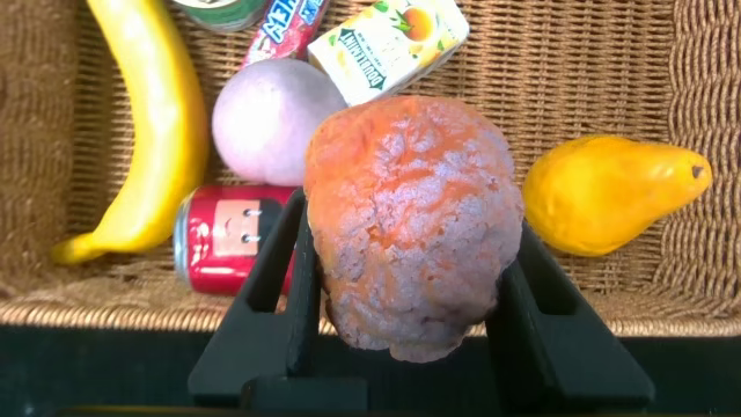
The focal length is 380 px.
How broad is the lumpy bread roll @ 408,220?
Roughly 5.3 cm.

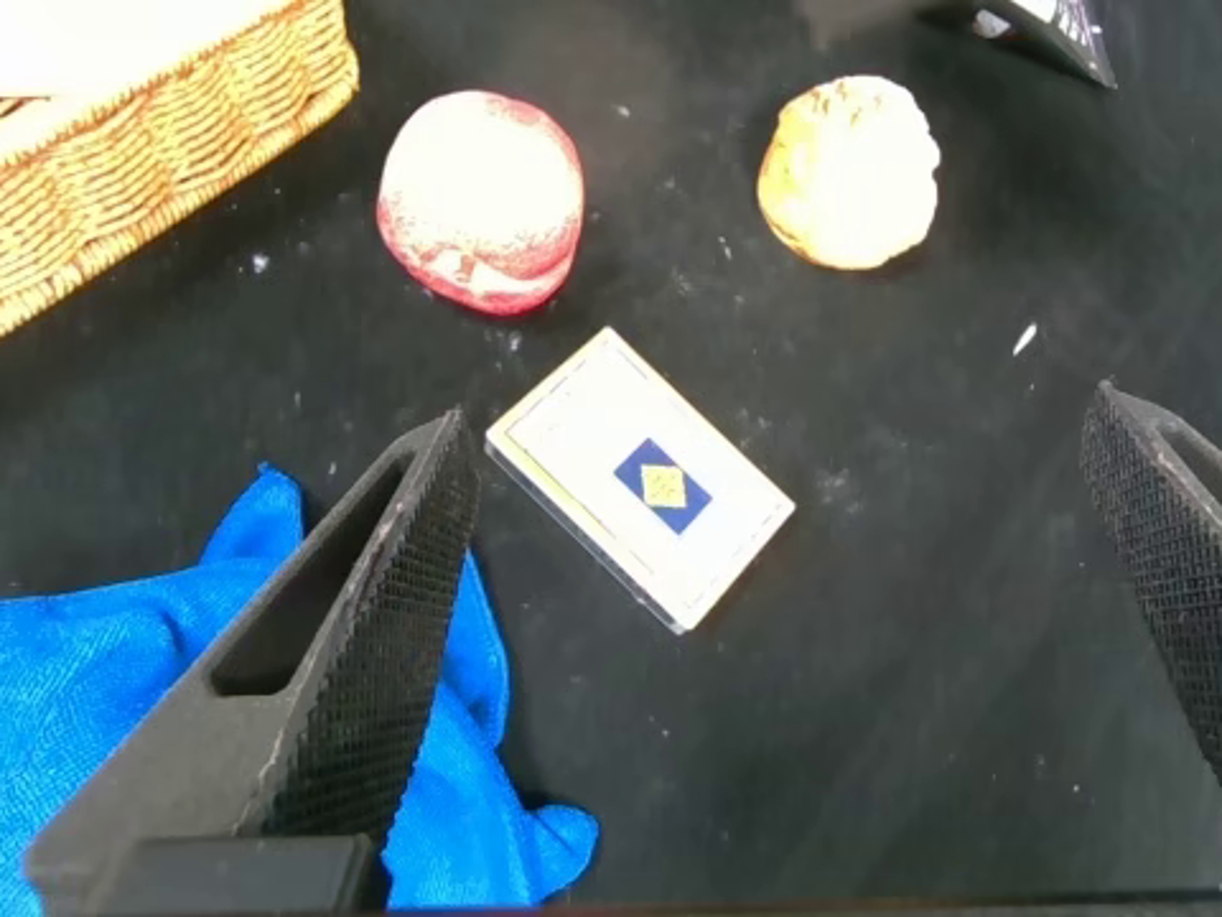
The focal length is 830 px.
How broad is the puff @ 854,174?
Roughly 7.3 cm.

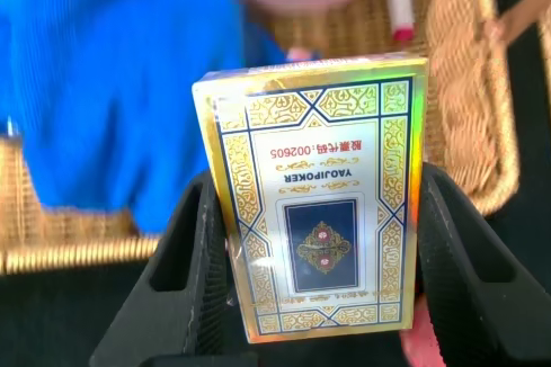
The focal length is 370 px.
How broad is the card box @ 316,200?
Roughly 5.5 cm.

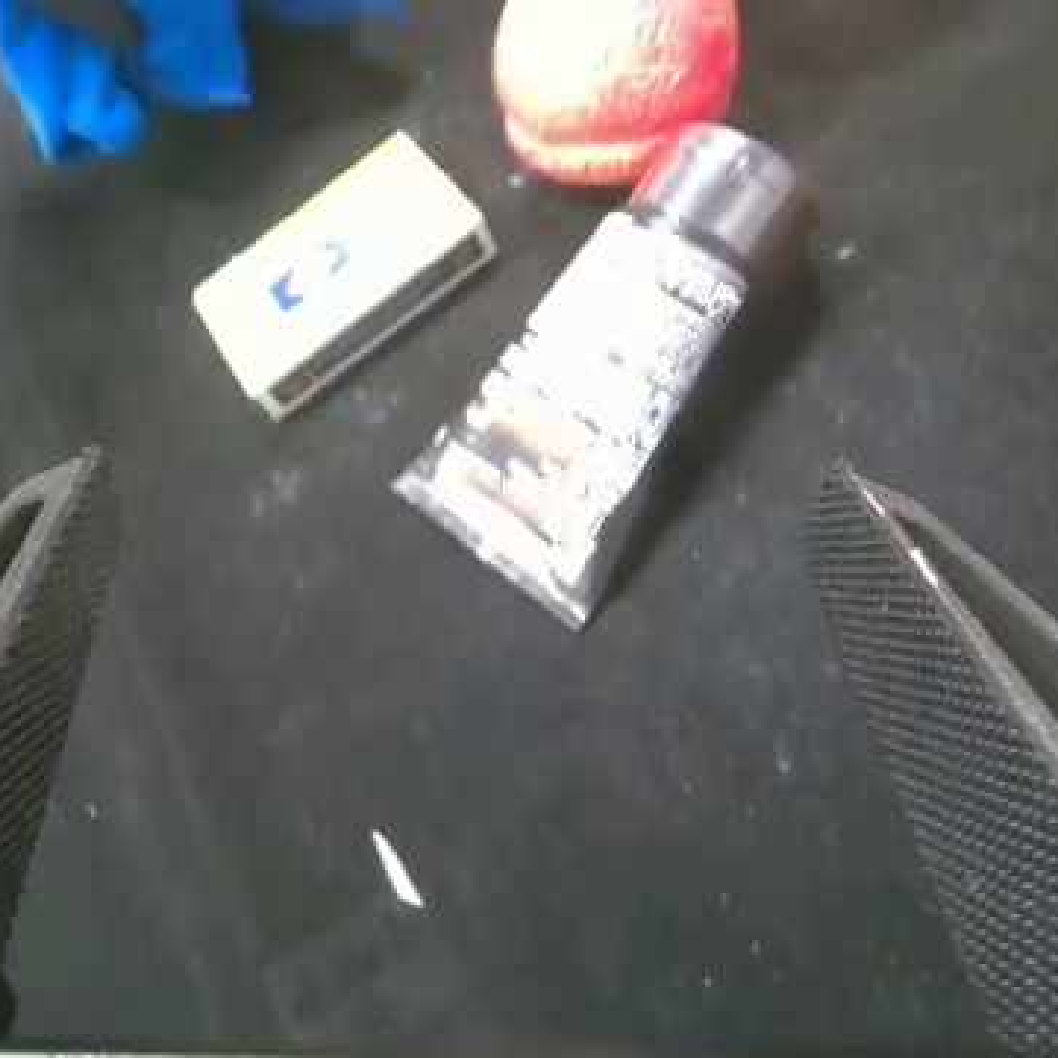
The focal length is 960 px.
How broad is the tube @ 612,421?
Roughly 5.3 cm.

